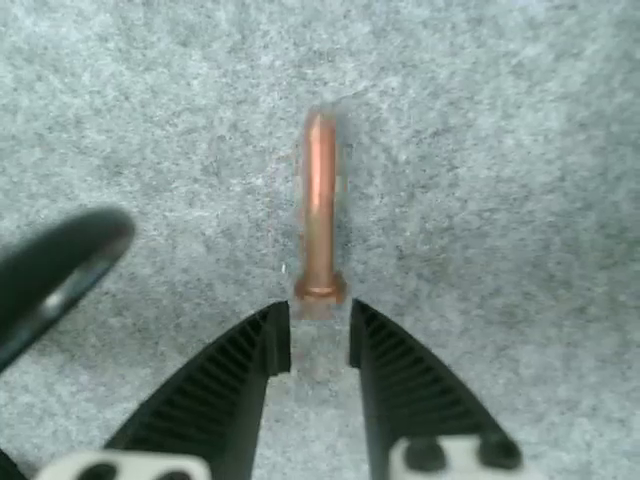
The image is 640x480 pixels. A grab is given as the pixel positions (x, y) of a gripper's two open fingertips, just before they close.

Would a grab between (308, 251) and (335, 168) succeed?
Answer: No

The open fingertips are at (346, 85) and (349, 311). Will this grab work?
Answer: No

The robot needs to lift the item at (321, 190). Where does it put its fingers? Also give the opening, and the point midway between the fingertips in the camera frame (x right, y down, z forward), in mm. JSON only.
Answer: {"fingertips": [[274, 214], [368, 210]], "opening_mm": 35, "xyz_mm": [1, -10, 165]}

